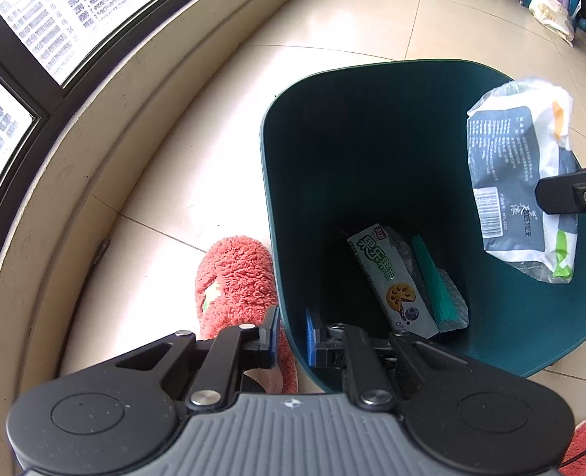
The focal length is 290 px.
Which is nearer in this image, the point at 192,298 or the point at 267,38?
the point at 192,298

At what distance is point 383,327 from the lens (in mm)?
340

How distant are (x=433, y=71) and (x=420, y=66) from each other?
13mm

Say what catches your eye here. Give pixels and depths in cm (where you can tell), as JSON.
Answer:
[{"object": "dark green bin", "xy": [372, 139], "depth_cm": 23.9}, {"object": "snack box", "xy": [391, 278]}, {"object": "green packet", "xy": [438, 290]}, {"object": "wrapper", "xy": [519, 170]}]

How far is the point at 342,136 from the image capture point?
229 millimetres

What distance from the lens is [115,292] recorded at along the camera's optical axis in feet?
1.569

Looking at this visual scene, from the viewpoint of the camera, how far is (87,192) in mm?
456

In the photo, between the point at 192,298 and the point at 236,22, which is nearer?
the point at 192,298

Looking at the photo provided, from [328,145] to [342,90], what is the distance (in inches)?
2.11

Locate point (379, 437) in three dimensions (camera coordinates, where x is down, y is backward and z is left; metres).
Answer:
(0.039, -0.046, -0.017)

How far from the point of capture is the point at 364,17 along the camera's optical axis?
2.263 ft

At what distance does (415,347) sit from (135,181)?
0.635m

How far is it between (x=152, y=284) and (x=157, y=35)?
0.529 metres

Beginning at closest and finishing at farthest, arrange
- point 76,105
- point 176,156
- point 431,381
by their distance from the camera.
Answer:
point 431,381, point 76,105, point 176,156

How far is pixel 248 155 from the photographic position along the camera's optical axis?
1.765ft

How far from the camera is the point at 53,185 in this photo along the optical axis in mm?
380

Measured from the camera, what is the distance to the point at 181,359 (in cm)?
7.7

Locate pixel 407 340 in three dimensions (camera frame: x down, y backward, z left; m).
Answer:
(0.036, -0.092, -0.040)
